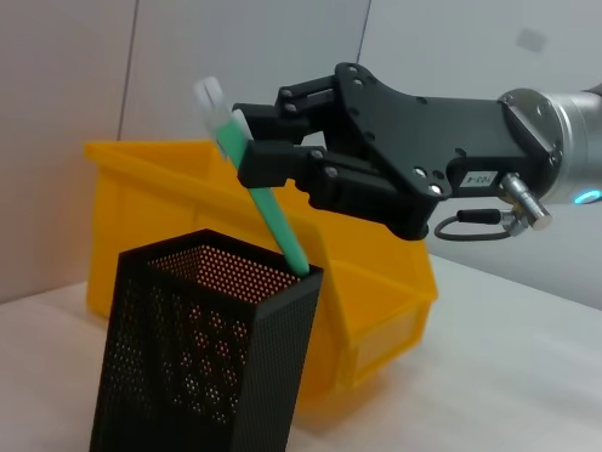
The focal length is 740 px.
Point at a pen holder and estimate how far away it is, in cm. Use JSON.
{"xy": [210, 317], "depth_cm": 31.0}
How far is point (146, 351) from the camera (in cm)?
32.3
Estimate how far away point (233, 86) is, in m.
0.68
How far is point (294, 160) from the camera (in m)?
0.28
